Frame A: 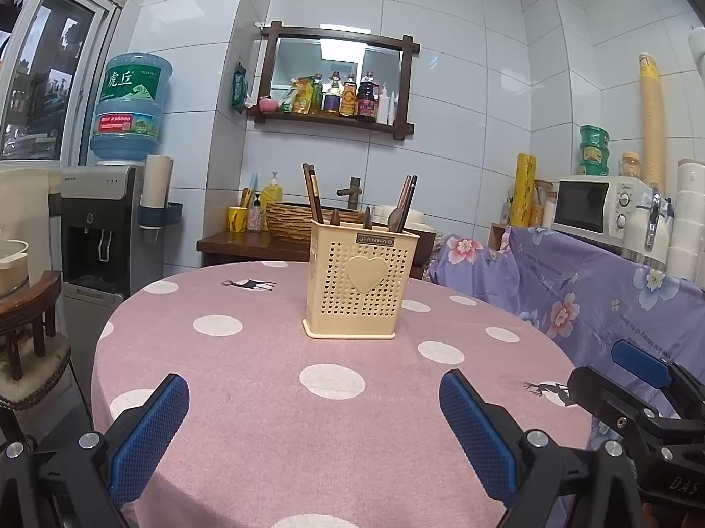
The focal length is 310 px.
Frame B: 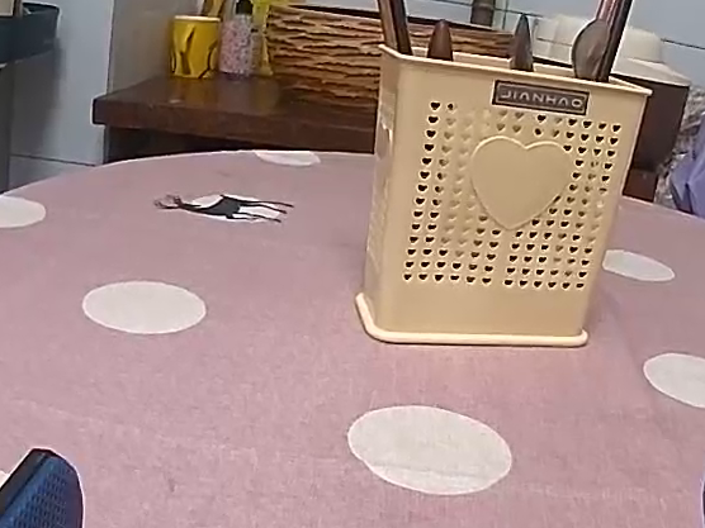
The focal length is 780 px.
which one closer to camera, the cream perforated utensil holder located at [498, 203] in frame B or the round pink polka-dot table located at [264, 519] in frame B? The round pink polka-dot table.
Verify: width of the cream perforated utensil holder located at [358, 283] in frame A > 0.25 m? No.
